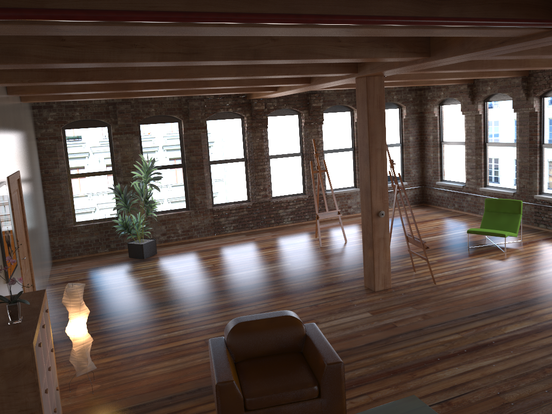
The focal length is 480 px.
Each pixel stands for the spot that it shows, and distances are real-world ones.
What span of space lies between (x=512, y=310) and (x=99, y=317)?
18.0 ft

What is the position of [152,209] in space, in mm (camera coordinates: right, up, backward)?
(-2510, -499, -9731)

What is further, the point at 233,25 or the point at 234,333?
the point at 234,333

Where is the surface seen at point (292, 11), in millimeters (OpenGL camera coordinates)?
(101, 1068, -2943)

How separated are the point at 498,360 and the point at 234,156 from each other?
296 inches

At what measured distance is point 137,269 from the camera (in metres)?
8.88

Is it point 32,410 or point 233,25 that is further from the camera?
point 32,410

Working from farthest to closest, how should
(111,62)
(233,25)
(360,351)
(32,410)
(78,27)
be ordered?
(360,351)
(111,62)
(32,410)
(233,25)
(78,27)

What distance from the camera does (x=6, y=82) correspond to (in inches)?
195

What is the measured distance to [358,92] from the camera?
266 inches

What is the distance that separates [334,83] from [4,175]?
15.6 feet

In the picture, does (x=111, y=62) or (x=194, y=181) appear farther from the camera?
(x=194, y=181)

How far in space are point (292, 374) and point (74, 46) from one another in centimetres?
325

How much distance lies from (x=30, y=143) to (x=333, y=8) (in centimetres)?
701

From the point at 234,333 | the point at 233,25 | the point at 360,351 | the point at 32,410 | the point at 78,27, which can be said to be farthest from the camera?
the point at 360,351

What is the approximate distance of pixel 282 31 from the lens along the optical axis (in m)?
3.07

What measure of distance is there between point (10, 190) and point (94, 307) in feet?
7.74

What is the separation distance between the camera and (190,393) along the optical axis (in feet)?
15.2

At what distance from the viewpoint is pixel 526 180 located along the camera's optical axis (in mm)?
9983

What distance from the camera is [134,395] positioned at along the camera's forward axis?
183 inches

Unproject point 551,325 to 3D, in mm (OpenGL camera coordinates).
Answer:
(3201, -1630, -5543)

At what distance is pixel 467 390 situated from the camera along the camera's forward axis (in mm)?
4373

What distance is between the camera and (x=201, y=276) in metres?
8.21
